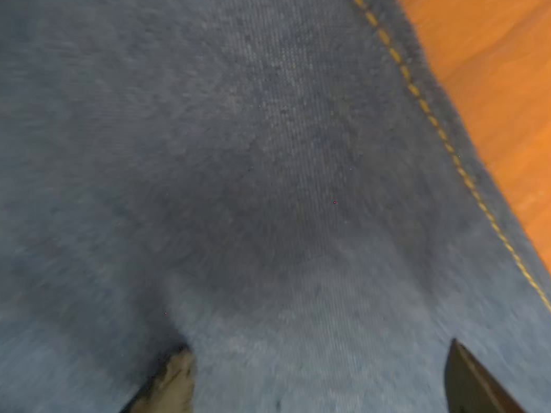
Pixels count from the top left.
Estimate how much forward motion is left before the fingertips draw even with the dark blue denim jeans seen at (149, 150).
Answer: 1.0 cm
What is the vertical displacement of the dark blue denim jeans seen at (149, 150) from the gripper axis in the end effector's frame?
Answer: 5.4 cm up
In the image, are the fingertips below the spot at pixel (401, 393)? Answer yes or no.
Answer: no
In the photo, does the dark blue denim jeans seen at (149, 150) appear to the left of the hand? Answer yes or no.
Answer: yes
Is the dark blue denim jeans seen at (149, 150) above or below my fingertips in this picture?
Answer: above
